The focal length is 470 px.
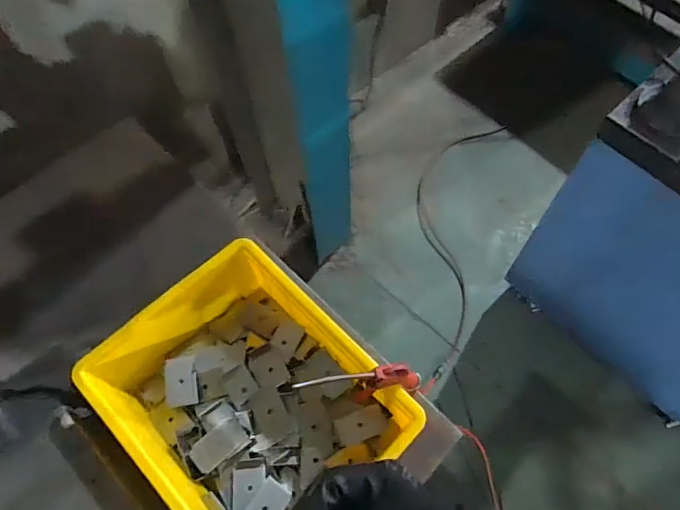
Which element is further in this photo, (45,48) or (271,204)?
(271,204)

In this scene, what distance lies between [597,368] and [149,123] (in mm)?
1443

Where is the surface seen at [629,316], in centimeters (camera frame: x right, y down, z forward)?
(74.5, 15.7, 115.6)

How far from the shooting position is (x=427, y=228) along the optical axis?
62.73 inches

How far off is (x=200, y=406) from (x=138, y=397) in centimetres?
9.5

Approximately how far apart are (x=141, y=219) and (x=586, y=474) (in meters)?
1.260

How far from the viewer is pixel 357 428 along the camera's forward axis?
607 mm

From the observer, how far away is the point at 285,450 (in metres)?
0.592

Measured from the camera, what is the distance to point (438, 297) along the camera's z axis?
5.004 ft

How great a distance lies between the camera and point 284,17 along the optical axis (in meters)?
0.954

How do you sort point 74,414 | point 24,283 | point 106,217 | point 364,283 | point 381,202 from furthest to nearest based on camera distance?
point 381,202
point 364,283
point 106,217
point 24,283
point 74,414

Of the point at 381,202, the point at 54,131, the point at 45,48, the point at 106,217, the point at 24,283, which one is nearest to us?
the point at 24,283

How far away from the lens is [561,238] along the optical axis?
3.800 feet

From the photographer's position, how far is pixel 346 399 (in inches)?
24.46

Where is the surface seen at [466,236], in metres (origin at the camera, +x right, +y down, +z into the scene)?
(0.458, -0.063, 1.663)

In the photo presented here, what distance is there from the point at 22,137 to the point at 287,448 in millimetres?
1068

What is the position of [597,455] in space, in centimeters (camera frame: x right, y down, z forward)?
(70.6, 55.0, 122.2)

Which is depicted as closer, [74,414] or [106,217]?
[74,414]

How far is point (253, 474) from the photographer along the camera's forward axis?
0.582 metres

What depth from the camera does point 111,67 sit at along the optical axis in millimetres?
1243

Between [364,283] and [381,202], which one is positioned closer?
[364,283]

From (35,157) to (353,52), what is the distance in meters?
1.031

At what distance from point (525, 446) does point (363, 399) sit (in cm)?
91.2
